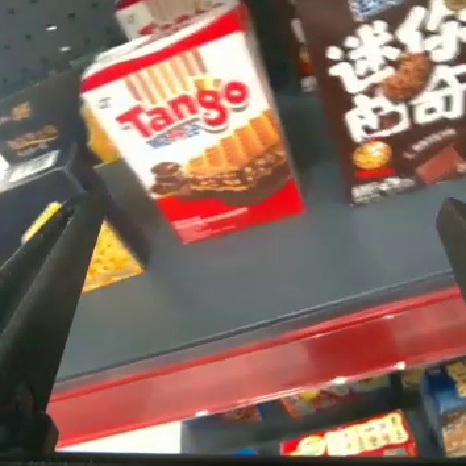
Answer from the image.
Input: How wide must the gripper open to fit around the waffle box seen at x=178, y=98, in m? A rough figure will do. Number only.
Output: 0.10
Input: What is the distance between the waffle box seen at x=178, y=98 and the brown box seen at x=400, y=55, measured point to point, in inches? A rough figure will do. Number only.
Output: 5
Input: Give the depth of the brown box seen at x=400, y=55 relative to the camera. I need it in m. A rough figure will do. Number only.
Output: 0.23
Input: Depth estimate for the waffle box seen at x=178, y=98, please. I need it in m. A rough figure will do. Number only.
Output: 0.25
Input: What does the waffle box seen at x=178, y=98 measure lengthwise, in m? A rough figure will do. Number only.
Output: 0.14
